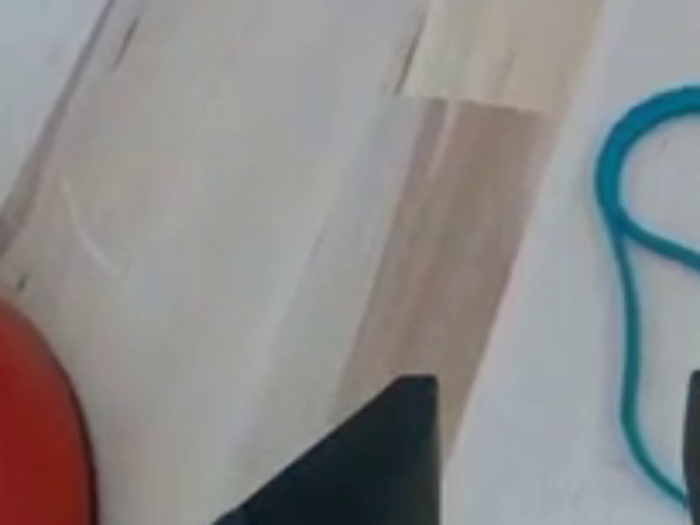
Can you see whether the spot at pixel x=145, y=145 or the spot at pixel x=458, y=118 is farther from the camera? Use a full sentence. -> In this photo, of the spot at pixel x=145, y=145 and the spot at pixel x=458, y=118, the more distant one is the spot at pixel x=145, y=145.
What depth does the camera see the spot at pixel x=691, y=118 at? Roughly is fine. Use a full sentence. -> The spot at pixel x=691, y=118 is at a depth of 8 inches.
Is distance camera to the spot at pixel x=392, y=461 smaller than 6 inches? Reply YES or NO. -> YES
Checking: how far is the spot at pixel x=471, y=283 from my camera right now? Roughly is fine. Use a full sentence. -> The spot at pixel x=471, y=283 is at a depth of 8 inches.
